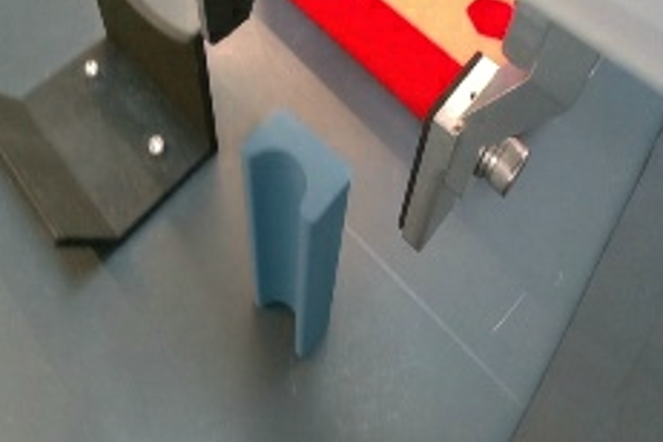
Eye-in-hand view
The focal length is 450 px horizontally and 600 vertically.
**Question:** How much does the block @ <288, 182> measure along its longest side? No need to be exact. Reply in plain English.
**Answer:** Approximately 10 centimeters.

**Question:** How much distance separates the camera from the block @ <288, 182>? No need to be exact. Reply in plain English.
**Answer:** I'd estimate 18 centimeters.

